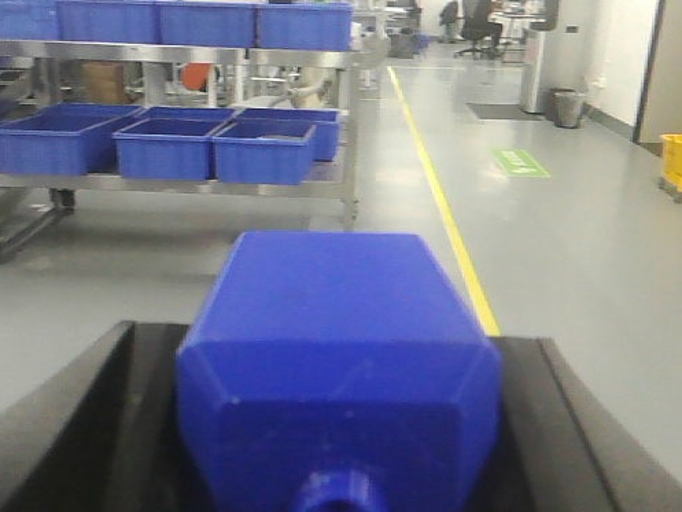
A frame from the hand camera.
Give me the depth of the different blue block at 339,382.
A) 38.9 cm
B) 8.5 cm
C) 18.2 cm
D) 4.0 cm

B

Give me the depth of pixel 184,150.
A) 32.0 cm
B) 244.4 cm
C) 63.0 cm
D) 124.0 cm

B

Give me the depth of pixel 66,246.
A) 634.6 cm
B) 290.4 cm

B

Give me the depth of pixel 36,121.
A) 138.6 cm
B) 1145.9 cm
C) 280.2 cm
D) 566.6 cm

C

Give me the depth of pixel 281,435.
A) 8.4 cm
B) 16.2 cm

A

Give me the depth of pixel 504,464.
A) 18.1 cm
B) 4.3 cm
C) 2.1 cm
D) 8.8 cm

D

